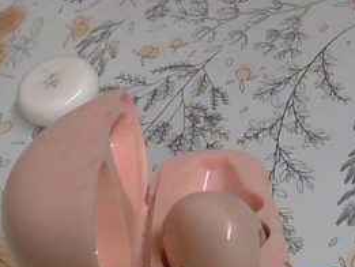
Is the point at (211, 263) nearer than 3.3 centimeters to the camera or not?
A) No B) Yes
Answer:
A
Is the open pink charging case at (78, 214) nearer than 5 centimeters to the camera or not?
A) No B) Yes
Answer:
A
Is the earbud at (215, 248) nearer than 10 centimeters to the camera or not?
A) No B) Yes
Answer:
B
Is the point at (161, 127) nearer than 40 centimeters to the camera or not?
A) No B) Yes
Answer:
B
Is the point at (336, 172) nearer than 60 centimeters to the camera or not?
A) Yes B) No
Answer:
A
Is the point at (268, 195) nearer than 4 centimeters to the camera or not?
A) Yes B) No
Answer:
B
